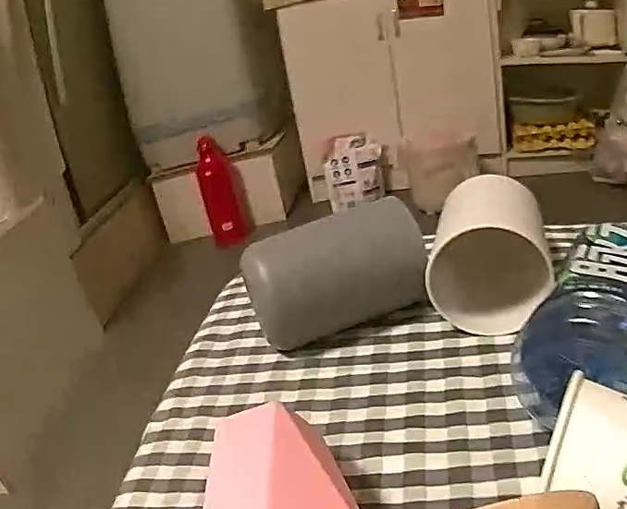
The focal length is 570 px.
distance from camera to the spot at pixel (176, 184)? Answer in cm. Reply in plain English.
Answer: Measured from the camera, the spot at pixel (176, 184) is 202.6 cm away.
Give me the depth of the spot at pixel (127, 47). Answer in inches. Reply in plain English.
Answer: The spot at pixel (127, 47) sits 72.3 in from the camera.
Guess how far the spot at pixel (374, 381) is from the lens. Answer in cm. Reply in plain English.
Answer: The spot at pixel (374, 381) is at a depth of 30.1 cm.
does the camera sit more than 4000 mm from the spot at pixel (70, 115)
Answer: No.
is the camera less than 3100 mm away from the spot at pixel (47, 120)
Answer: Yes.
